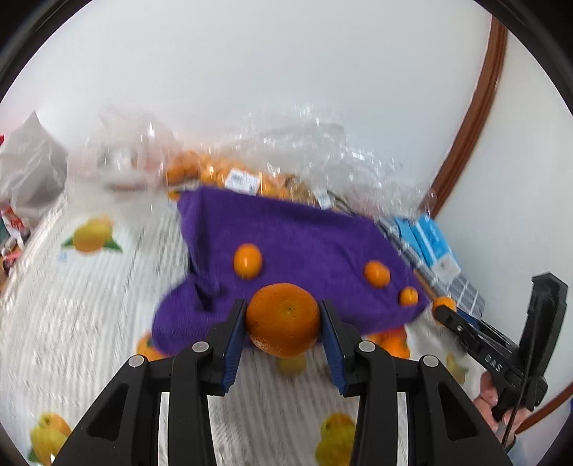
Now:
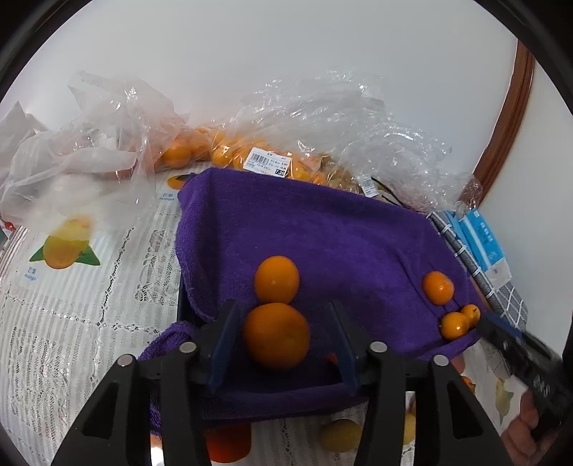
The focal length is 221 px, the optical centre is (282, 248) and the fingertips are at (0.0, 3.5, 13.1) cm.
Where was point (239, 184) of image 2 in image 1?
[222, 199]
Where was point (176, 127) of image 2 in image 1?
[174, 151]
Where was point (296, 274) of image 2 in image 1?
[259, 256]
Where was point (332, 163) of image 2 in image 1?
[295, 180]
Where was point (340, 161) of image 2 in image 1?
[301, 179]
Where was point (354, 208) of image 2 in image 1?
[309, 216]
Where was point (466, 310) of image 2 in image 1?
[404, 292]
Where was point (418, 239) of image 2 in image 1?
[364, 239]
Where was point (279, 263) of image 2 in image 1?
[248, 249]
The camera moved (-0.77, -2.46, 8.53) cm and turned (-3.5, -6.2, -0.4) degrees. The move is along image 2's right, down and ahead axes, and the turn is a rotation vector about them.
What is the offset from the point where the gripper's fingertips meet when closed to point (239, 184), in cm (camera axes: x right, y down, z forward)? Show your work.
In image 1: (222, 199)
Lens distortion: small
Corrected for the turn = (222, 199) rotated by (3.5, 6.2, 0.4) degrees = (247, 186)
Parallax in x = 247 − 239 = 8 px, too small to triangulate
Depth ≈ 21.2 cm
Right of the camera ≈ -4.3 cm
Down from the camera ≈ -6.4 cm
From the fingertips = (right, down, depth) − fingertips = (-4.3, -6.4, 21.2) − (0.0, 3.5, 13.1) = (-4.3, -9.9, 8.1) cm
Between the fingers? no
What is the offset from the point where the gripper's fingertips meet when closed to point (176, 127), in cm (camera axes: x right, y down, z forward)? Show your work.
In image 1: (174, 151)
Lens distortion: noticeable, but triangulation still works here
Corrected for the turn = (174, 151) rotated by (3.5, 6.2, 0.4) degrees = (200, 139)
Parallax in x = 200 − 176 = 24 px
Pixels from centre = 200 − 282 = -82 px
Depth = (focal length × move right − pixels from centre × move ahead) / parallax = (221 × (-0.77) − (-82) × 8.53) / 24 = (-170.17 − (-699.46)) / 24 = 529.29 / 24 = 22.1 cm
Right of the camera ≈ -13.2 cm
Down from the camera ≈ -15.1 cm
From the fingertips = (right, down, depth) − fingertips = (-13.2, -15.1, 22.1) − (0.0, 3.5, 13.1) = (-13.2, -18.6, 9.0) cm
Between the fingers? no
